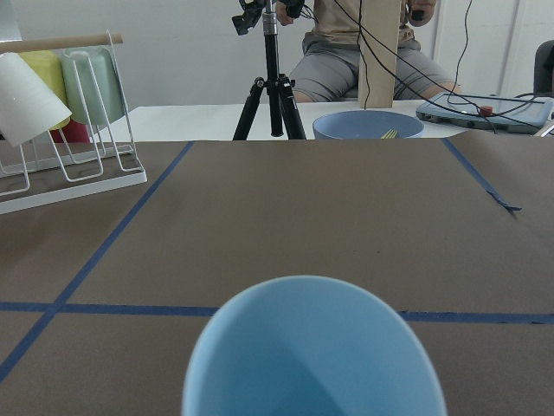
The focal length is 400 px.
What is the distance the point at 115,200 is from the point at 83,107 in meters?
0.121

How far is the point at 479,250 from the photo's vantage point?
1.174 feet

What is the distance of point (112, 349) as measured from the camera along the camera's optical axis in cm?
27.3

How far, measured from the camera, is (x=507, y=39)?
2.242 meters

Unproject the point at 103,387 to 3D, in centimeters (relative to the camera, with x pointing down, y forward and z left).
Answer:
(10.9, 24.6, 10.7)

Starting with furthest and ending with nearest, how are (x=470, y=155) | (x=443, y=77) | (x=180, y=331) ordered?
(x=443, y=77) > (x=470, y=155) > (x=180, y=331)

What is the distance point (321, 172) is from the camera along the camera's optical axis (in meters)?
0.525

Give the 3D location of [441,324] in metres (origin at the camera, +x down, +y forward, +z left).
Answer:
(0.080, 0.281, -0.115)

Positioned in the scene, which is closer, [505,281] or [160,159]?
[505,281]

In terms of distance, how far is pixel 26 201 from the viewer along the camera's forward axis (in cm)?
46.4

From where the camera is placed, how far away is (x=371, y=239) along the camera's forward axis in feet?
1.245

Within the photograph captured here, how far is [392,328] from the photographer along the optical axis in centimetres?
16.0

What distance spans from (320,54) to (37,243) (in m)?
1.309

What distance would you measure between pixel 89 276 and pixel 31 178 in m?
0.273

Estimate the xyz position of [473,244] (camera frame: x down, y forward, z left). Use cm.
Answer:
(3.1, 36.5, -17.8)

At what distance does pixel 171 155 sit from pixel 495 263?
1.482 feet

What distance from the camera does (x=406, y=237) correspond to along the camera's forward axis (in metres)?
0.380

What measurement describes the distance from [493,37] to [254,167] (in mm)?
2285

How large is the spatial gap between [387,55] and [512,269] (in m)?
0.926

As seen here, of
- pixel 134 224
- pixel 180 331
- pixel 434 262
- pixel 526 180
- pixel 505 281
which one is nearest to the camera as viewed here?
pixel 180 331

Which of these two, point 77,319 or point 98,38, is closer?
point 77,319

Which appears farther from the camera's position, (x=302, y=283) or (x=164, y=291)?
(x=164, y=291)

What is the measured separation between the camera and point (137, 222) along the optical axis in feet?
1.408
